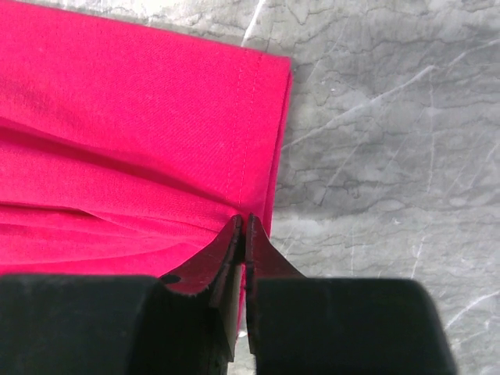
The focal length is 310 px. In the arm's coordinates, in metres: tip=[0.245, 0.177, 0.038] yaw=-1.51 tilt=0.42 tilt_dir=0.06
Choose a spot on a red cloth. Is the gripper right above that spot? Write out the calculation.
Red cloth: at (141, 133)
Spot straight below the gripper: (246, 205)
Error right in the picture ~ -0.052 m
Error up in the picture ~ 0.039 m
Picture right, in the arm's axes = (cos(yaw), sin(yaw)) = (cos(-1.51), sin(-1.51)) = (0.061, -0.998)
Picture up, in the arm's axes = (-sin(yaw), cos(yaw)) = (0.998, 0.061)
Move = error right * picture right + error up * picture up = -0.052 * (0.061, -0.998) + 0.039 * (0.998, 0.061) = (0.036, 0.054) m
New position = tip + move = (0.245, 0.177) + (0.036, 0.054) = (0.281, 0.231) m
Distance to move = sqrt(0.036**2 + 0.054**2) = 0.065 m
Lined up (within 0.02 m)? 0.065 >= 0.02, so no
